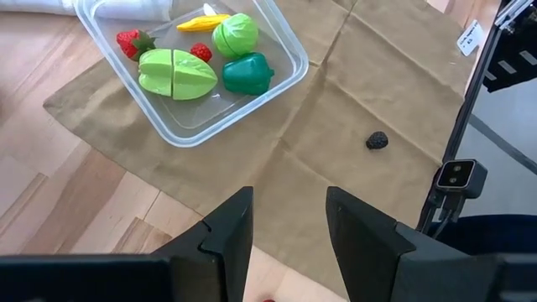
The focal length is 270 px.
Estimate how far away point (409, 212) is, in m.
0.37
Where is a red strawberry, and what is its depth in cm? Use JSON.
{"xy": [200, 50], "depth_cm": 30.4}
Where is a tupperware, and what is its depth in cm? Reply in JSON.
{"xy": [187, 121], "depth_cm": 30.7}
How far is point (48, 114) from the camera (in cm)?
27.1
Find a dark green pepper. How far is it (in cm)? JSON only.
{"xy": [247, 74], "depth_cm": 29.7}
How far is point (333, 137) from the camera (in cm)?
35.4
